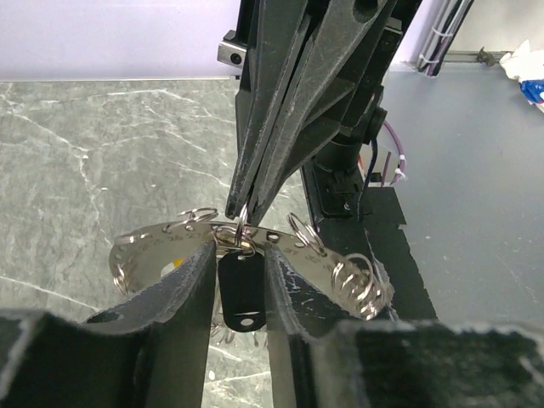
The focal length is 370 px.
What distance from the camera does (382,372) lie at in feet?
0.103

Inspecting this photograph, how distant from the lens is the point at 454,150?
0.604 meters

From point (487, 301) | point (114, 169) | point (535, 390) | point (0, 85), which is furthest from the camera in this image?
point (0, 85)

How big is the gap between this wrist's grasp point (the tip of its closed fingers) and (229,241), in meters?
0.007

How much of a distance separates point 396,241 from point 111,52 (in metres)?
0.597

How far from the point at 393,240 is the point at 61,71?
66.7cm

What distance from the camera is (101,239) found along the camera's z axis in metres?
0.448

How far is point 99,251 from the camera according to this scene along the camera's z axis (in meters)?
0.437

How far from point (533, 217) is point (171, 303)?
1.944 ft

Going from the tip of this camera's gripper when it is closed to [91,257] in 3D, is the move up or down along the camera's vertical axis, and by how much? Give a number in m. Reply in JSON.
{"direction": "down", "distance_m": 0.046}

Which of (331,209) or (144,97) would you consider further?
(144,97)

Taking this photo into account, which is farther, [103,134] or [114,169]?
[103,134]

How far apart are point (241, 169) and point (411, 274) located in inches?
15.09

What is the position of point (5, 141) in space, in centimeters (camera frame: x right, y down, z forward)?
(-40.7, -9.5, 53.7)

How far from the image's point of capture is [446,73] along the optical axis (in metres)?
0.749

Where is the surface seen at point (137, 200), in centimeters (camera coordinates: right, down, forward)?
(-18.3, -0.5, 49.0)

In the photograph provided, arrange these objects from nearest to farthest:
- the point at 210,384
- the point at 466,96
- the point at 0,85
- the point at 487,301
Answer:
the point at 210,384 < the point at 487,301 < the point at 0,85 < the point at 466,96

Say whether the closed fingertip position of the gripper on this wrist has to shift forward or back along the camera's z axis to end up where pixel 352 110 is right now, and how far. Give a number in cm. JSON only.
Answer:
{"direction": "forward", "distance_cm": 3.0}

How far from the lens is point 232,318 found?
0.144m

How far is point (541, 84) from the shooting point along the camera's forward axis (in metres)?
0.725

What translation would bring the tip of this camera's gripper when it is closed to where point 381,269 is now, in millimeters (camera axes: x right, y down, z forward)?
(145, 62, 303)

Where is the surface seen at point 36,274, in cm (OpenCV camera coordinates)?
(-27.5, 8.2, 41.1)

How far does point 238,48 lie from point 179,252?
10.5cm

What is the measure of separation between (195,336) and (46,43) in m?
0.742

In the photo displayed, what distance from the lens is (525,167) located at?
1.949 feet

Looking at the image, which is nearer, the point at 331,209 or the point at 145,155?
the point at 331,209

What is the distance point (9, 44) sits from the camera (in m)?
0.631
